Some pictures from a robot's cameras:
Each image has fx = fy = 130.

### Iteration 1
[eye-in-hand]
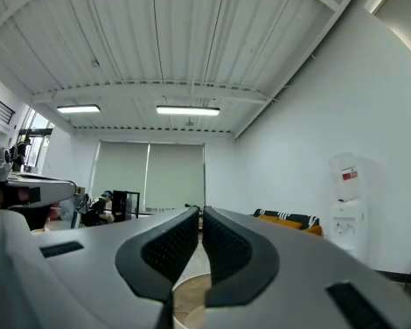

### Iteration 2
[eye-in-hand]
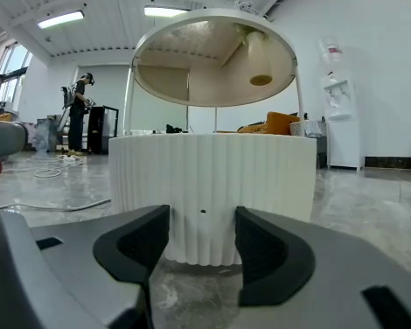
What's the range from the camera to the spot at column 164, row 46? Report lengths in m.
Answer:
0.26
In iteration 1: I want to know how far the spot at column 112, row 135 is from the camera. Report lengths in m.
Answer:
3.62
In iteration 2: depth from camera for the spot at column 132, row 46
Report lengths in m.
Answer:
2.41
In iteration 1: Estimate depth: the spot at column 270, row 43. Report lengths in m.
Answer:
1.24
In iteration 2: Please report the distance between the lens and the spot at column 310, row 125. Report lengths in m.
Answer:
0.90
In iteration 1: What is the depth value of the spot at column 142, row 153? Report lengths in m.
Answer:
3.80
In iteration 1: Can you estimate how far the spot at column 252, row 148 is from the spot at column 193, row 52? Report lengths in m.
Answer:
2.49
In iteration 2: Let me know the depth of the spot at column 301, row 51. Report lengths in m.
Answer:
1.16
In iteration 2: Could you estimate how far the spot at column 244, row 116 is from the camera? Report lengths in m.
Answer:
2.73
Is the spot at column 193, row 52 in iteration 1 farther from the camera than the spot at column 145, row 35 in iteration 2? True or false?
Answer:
true
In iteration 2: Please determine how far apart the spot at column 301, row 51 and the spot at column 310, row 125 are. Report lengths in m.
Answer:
1.31
